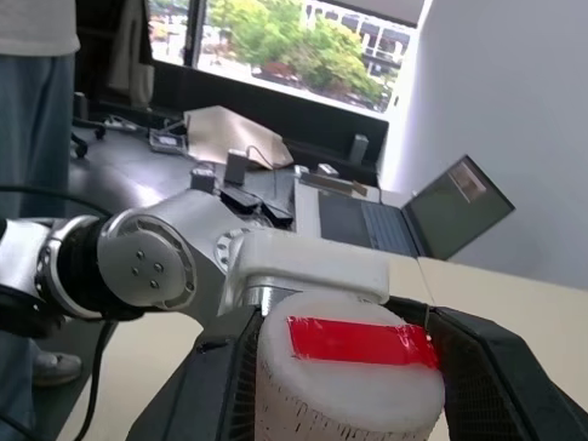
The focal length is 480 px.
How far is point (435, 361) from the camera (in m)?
0.093
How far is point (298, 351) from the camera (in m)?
0.088
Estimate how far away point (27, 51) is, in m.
0.710
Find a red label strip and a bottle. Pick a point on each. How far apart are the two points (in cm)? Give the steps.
Red label strip: pixel (320, 339), depth ≈ 9.1 cm
Bottle: pixel (349, 402), depth ≈ 8.2 cm
Offset across the image ≈ 1.1 cm
Depth offset = 9.1 - 8.2 = 0.9 cm
Distance = √(offset across the image² + depth offset²) = √(1.1² + 0.9²) = 1.4 cm
